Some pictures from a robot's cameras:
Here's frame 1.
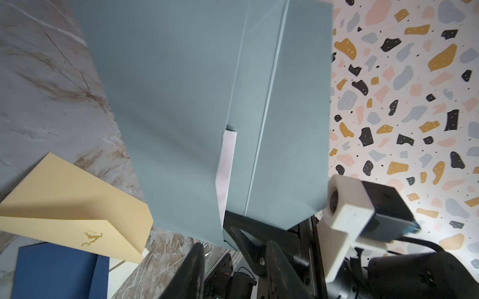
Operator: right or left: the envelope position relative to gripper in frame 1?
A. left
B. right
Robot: A
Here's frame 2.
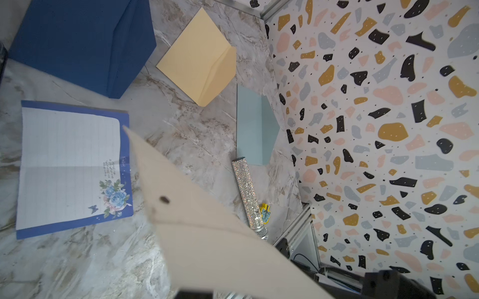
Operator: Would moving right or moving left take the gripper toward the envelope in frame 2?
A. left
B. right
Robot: A
